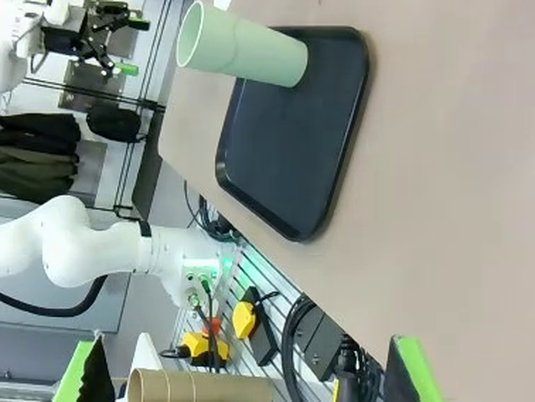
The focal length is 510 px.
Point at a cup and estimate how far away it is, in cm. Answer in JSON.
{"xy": [218, 41], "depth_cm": 58.8}
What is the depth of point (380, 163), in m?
0.508
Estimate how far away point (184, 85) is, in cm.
111.9
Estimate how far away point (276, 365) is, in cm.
88.8
